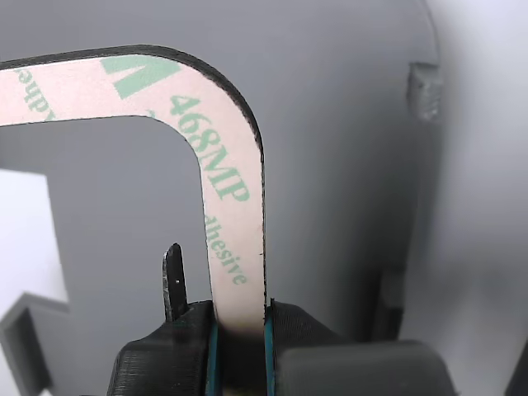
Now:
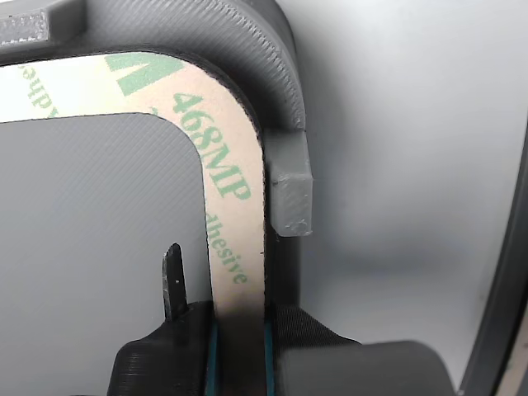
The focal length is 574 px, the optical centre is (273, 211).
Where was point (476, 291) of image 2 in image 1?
out of view
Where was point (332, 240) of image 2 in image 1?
[444, 177]
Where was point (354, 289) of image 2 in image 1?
[456, 223]
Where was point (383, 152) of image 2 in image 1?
[487, 110]
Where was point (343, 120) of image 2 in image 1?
[460, 81]
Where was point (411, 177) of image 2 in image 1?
[507, 134]
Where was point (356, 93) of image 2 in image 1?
[471, 61]
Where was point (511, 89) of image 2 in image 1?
out of view
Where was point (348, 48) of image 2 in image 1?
[467, 26]
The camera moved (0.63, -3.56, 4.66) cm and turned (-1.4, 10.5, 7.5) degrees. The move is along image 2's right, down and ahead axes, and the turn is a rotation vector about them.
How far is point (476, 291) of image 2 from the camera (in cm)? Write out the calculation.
In image 1: out of view, so can't triangulate
Estimated depth ≈ 20.3 cm
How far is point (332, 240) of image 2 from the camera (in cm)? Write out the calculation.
In image 1: (444, 177)
Lens distortion: too large to triangulate
Estimated depth ≈ 18.9 cm
